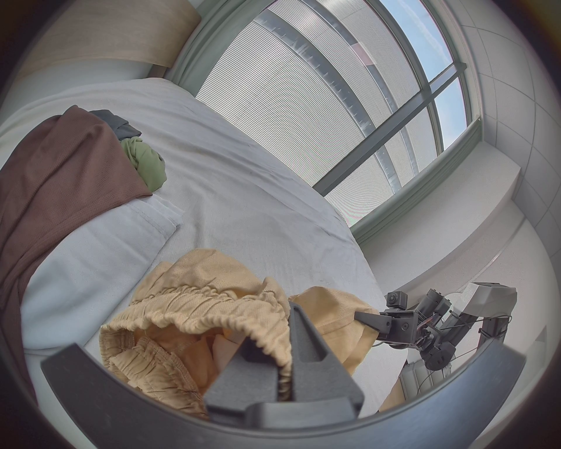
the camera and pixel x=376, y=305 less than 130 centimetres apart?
Yes.
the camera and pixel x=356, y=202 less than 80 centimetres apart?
No.
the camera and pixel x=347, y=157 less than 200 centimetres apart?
Yes.
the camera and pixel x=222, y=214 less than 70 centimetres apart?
Yes.
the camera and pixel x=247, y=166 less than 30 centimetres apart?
No.
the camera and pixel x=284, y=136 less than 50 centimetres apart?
No.
